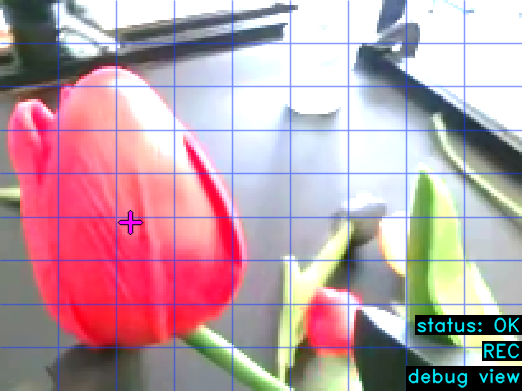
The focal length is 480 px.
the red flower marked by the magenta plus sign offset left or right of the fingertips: left by 2.5 cm
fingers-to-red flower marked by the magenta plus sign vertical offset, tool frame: up by 3.1 cm
